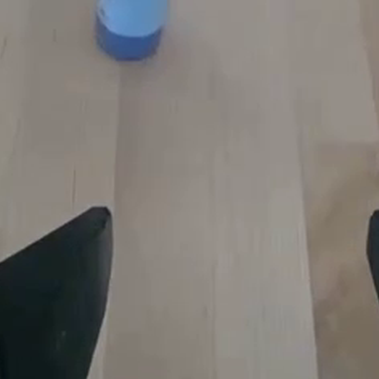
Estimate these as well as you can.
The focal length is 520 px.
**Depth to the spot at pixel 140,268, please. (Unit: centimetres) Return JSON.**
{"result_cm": 23.0}

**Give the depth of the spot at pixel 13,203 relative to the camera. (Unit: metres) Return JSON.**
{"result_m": 0.229}

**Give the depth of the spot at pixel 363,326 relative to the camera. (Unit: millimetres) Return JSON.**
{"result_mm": 236}

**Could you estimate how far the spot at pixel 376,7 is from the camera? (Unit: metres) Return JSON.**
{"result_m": 0.305}

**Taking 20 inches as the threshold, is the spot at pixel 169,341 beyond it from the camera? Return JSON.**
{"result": false}

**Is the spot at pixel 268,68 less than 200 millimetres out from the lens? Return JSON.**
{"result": false}

